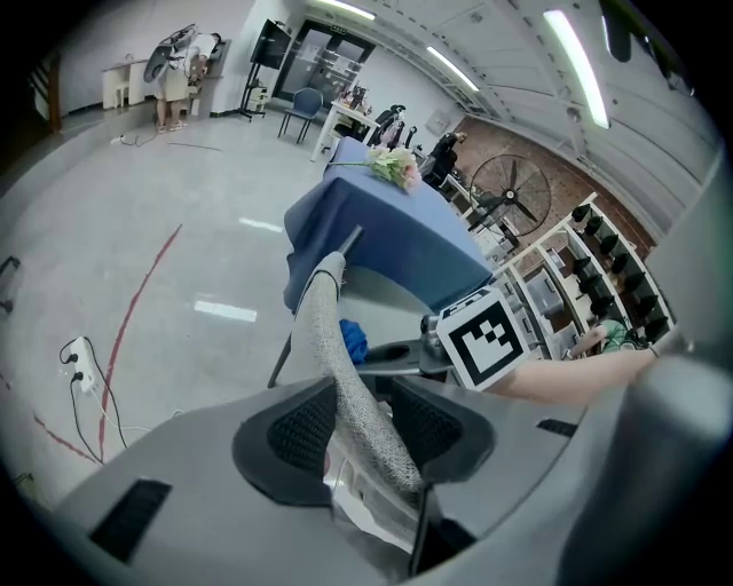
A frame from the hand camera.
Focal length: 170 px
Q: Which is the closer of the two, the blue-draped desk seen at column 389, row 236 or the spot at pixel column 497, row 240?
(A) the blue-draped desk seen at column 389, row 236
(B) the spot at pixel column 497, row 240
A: (A) the blue-draped desk seen at column 389, row 236
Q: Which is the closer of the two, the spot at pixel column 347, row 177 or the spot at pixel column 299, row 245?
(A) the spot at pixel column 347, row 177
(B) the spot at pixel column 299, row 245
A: (A) the spot at pixel column 347, row 177
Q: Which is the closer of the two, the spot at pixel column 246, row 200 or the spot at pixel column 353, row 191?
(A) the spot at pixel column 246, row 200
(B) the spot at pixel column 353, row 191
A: (B) the spot at pixel column 353, row 191
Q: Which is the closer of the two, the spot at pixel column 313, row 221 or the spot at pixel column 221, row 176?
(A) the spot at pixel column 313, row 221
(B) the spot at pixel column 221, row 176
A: (A) the spot at pixel column 313, row 221
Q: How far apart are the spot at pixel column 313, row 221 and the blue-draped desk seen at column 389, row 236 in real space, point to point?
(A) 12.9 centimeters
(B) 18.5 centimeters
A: (B) 18.5 centimeters
